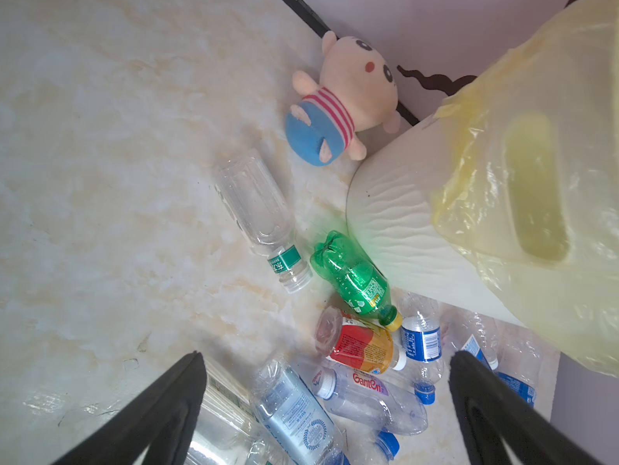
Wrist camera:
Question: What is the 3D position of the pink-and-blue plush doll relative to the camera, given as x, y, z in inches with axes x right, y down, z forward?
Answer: [0.5, -5.4, 13.0]

